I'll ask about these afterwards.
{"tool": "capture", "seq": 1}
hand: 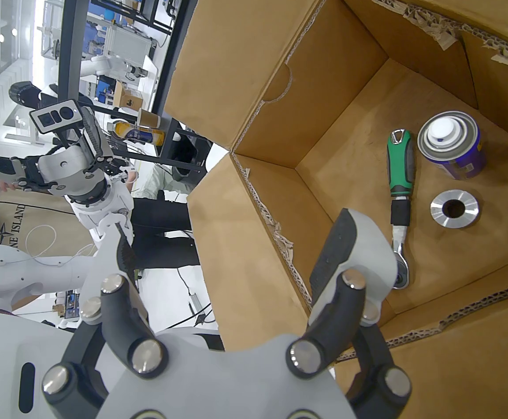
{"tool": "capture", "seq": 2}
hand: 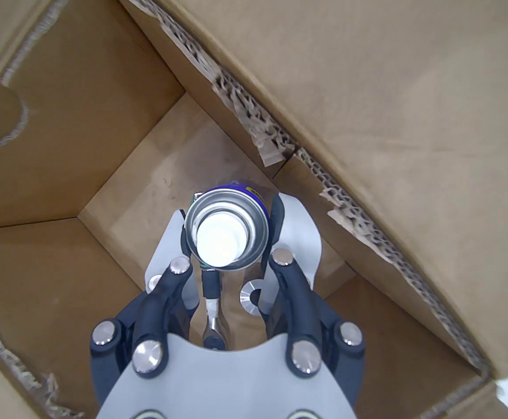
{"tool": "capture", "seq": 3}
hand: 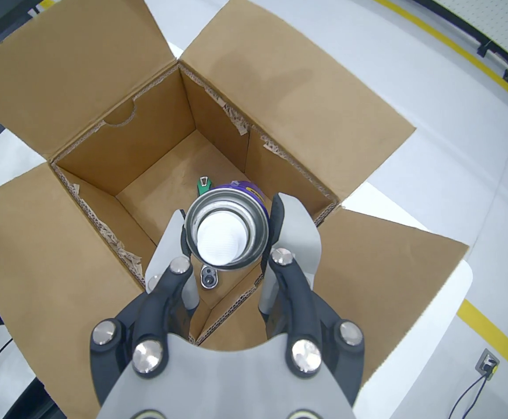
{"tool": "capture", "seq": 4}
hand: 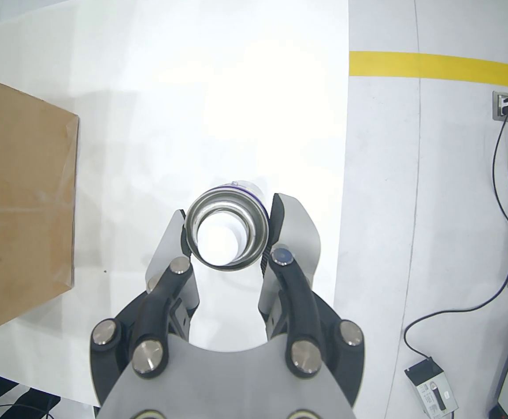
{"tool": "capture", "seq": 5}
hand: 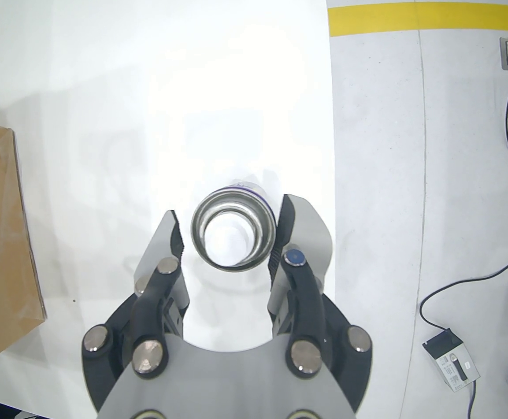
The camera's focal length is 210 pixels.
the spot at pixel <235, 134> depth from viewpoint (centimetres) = 19
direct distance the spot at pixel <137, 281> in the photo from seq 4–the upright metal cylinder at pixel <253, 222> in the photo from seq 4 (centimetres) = 23
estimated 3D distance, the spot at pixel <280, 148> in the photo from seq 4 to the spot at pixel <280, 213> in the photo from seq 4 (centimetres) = 15
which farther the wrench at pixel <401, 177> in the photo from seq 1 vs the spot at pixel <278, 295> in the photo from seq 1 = wrench at pixel <401, 177> in the photo from seq 1
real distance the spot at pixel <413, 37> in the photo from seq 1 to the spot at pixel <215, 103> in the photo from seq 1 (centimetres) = 23
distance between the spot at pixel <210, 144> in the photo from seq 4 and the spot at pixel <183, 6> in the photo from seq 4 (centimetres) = 16
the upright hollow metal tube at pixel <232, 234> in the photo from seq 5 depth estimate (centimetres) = 10
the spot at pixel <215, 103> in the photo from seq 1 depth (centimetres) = 30
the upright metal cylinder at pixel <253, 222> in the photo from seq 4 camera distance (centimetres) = 10
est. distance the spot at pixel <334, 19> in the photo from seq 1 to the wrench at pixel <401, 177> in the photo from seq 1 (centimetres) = 21
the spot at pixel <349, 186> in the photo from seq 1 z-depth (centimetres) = 35
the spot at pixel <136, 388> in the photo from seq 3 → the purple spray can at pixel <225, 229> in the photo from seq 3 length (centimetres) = 6
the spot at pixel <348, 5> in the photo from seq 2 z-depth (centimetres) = 7
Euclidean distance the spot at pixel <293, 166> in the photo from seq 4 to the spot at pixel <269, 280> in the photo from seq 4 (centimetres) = 17
